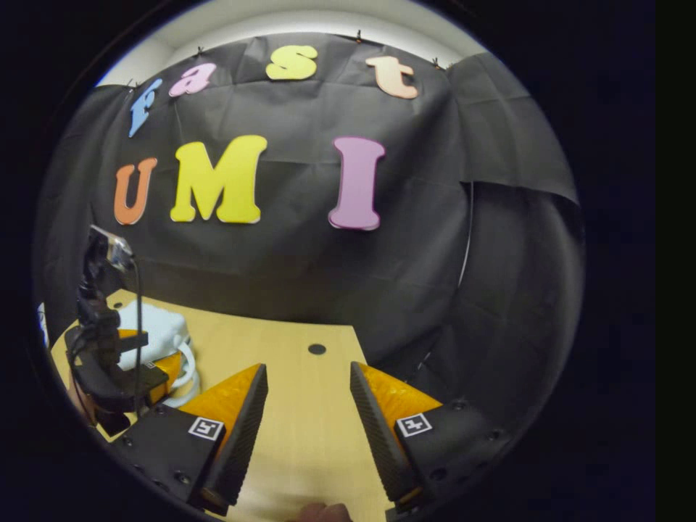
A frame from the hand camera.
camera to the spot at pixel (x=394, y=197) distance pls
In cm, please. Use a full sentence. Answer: In camera coordinates, the spot at pixel (x=394, y=197) has a depth of 78 cm.
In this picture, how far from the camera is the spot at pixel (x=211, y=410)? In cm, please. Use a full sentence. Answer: The camera sees the spot at pixel (x=211, y=410) at a depth of 7 cm.
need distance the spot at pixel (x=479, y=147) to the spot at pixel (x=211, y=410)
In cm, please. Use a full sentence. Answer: From the spot at pixel (x=479, y=147) to the spot at pixel (x=211, y=410) it is 108 cm.
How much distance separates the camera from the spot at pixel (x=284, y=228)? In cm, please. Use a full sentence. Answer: Measured from the camera, the spot at pixel (x=284, y=228) is 73 cm away.
